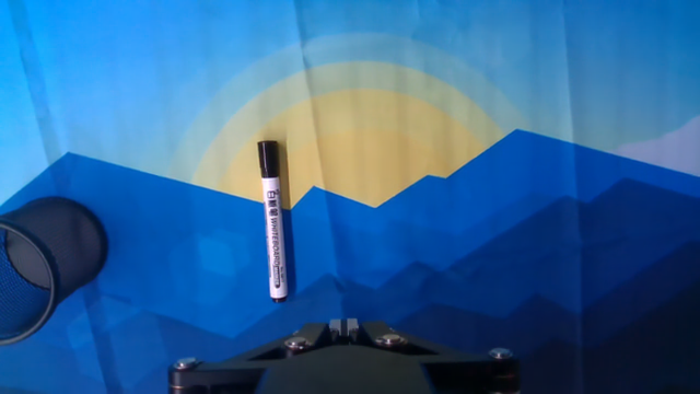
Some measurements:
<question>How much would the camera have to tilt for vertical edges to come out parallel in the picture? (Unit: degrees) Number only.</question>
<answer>79</answer>
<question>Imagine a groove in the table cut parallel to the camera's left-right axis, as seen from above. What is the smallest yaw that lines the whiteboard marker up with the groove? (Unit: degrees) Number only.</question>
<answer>87</answer>
